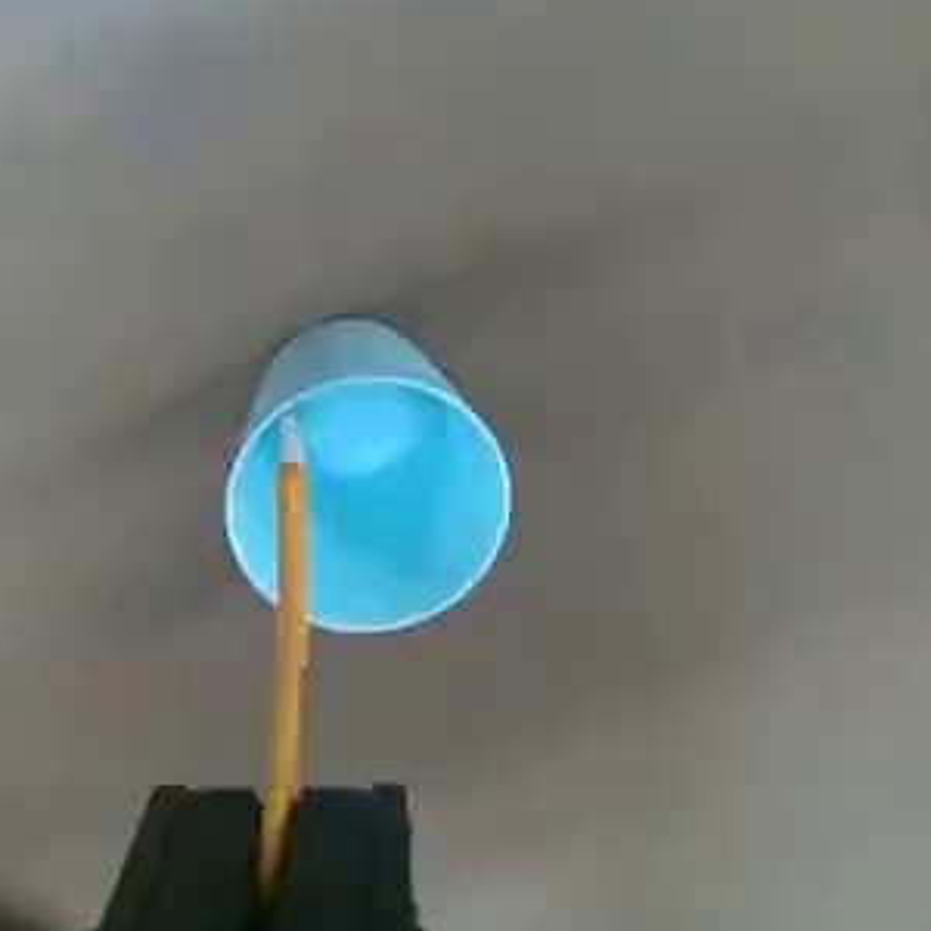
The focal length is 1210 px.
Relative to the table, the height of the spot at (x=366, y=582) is 6 cm.
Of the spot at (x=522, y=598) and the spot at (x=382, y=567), the spot at (x=382, y=567) is higher.
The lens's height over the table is 37 cm.
